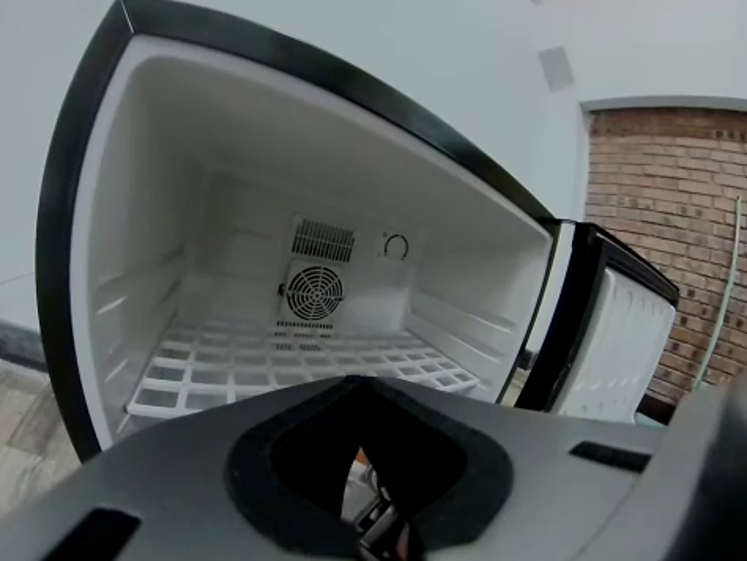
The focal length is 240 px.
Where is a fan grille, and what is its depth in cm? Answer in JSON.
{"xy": [315, 293], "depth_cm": 33.3}
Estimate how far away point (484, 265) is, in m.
0.29
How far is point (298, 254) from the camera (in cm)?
31.5
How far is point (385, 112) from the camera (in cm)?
11.4
